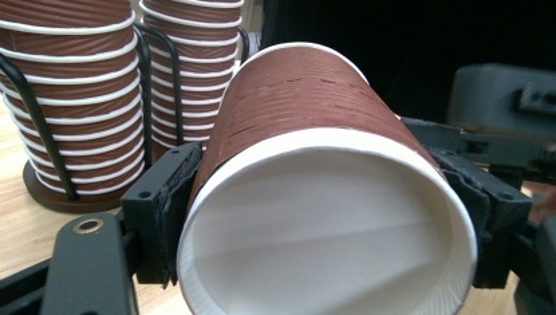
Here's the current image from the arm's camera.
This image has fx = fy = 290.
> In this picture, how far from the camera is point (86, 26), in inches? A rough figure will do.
7 in.
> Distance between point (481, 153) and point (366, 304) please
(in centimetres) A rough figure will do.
14 cm.
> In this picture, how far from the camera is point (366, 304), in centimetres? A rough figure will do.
8 cm.
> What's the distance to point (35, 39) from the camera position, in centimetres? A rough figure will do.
16 cm.
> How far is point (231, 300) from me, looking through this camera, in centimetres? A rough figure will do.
8 cm.
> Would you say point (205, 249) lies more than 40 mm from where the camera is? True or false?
True.
